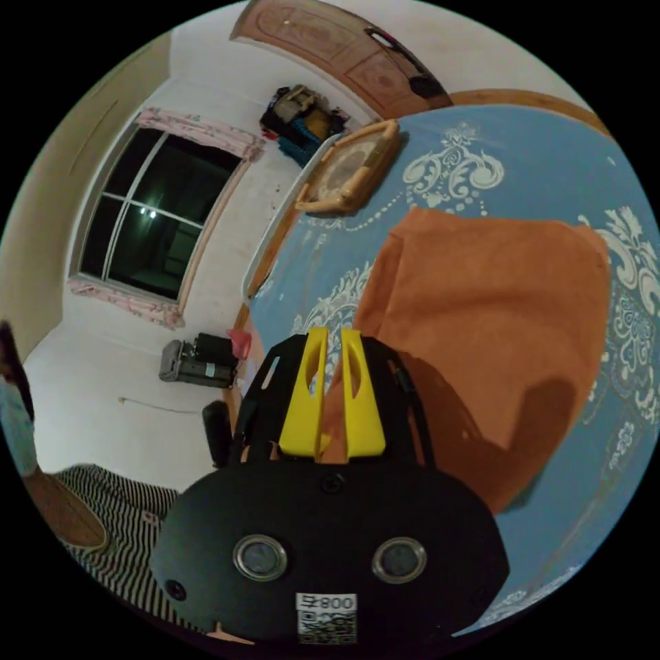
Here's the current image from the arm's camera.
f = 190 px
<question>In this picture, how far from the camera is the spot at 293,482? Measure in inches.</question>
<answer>1.8 in</answer>
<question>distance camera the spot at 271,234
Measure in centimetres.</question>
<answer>76.9 cm</answer>
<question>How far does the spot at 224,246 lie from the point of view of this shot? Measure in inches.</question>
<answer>97.4 in</answer>
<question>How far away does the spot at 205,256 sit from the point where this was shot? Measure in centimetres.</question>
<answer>239.2 cm</answer>
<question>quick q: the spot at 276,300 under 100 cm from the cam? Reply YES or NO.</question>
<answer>YES</answer>
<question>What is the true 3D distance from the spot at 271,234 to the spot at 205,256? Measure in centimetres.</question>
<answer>241.7 cm</answer>
